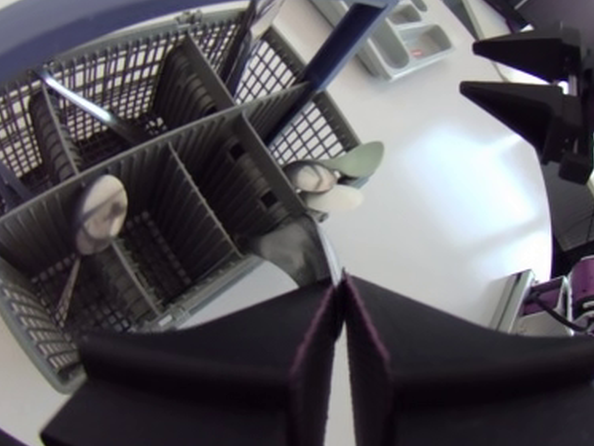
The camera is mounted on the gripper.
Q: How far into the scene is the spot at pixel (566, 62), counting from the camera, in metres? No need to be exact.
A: 0.21 m
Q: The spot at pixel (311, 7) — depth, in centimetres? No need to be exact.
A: 46 cm
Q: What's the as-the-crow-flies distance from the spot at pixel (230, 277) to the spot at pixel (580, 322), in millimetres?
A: 414 mm
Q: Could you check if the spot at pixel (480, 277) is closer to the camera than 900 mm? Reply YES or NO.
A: YES
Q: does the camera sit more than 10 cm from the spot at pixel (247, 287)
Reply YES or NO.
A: YES
